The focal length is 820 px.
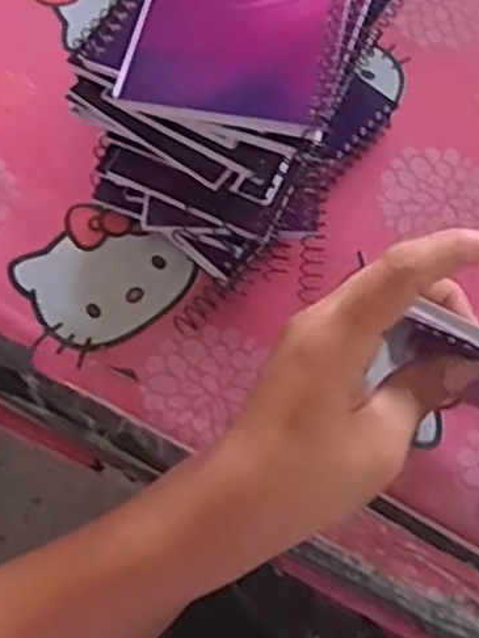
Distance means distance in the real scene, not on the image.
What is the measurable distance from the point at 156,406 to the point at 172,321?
0.134 feet

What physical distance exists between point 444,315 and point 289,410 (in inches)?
2.69

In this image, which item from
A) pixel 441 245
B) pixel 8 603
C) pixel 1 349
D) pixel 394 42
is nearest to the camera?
pixel 441 245

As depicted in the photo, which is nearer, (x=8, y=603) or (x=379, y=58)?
(x=8, y=603)

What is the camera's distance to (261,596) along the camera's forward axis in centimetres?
50.8

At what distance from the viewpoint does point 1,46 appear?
1.488 ft

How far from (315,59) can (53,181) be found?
0.174 m

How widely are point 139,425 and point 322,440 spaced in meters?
0.126

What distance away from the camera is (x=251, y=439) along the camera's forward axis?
11.38 inches

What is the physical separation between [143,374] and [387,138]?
173mm

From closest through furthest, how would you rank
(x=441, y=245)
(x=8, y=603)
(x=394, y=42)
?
(x=441, y=245), (x=8, y=603), (x=394, y=42)

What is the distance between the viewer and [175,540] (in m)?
0.302

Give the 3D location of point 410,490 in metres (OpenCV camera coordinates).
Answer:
(0.077, 0.075, 0.373)

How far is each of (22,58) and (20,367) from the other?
0.560 ft

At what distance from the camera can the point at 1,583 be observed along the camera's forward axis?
34.5cm

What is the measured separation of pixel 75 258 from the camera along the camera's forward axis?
418 millimetres

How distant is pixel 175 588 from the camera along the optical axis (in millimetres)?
312

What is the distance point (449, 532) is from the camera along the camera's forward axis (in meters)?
0.368

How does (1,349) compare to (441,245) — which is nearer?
(441,245)

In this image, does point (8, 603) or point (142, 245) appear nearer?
point (8, 603)

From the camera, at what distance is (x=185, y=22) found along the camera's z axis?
31.9 centimetres

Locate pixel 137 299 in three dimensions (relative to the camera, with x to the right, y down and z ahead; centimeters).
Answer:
(-4.9, -1.1, 41.0)

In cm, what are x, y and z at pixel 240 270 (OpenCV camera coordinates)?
(0.1, -2.4, 39.8)
